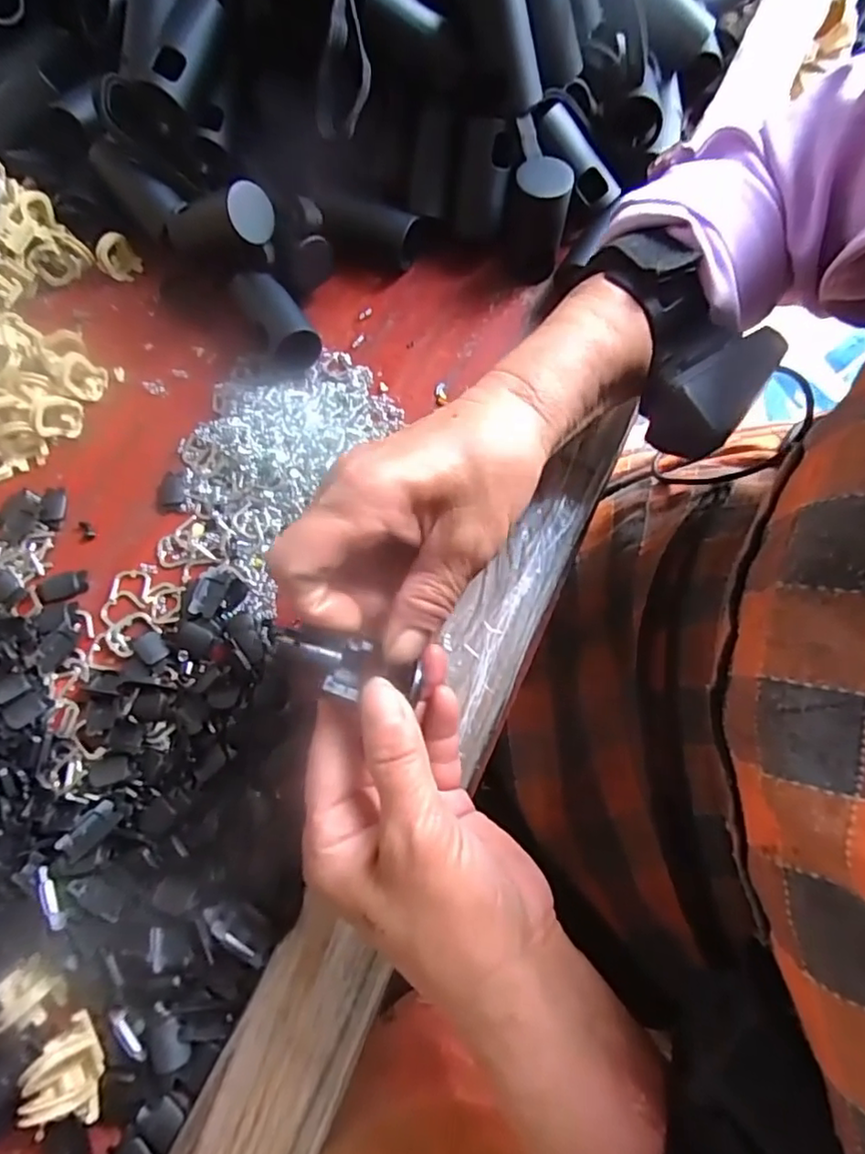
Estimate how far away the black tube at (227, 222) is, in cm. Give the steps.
Edge pixels: (166, 223), (275, 223)
Physical size ~ 6.1 cm
Size in the image = 275 - 166 = 109 px
Focal length ~ 610 px
Depth = focal length * physical size / size in the image = 610 * 6.1 / 109 = 34.1 cm
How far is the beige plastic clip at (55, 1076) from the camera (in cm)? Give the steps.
Edge pixels: (83, 1008), (82, 1122)
Physical size ~ 4.2 cm
Size in the image = sqrt((83 - 82)**2 + (1122 - 1008)**2) = 114 px
Depth = focal length * physical size / size in the image = 610 * 4.2 / 114 = 22.5 cm
